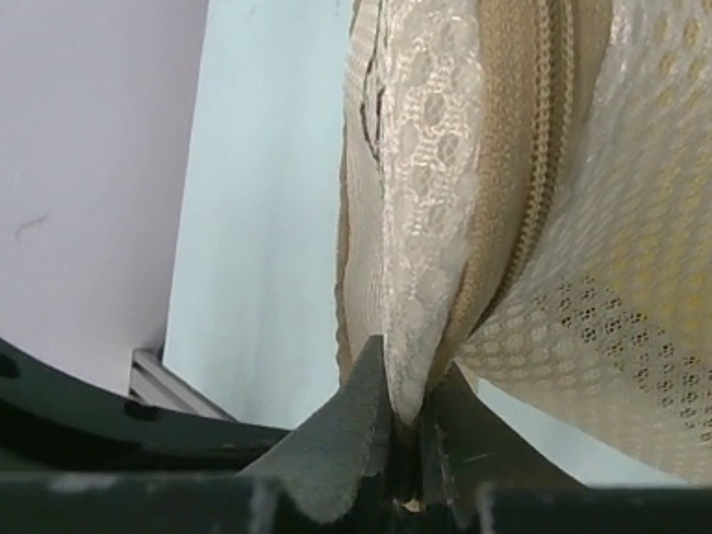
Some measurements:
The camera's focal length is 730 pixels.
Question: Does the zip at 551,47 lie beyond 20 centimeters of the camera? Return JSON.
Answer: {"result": false}

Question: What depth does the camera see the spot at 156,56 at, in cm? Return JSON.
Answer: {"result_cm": 73}

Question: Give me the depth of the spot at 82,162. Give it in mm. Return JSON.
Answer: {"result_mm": 712}

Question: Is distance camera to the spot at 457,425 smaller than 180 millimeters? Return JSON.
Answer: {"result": true}

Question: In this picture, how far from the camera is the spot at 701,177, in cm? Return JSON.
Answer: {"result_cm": 11}

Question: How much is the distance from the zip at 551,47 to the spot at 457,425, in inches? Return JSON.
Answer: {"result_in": 2}

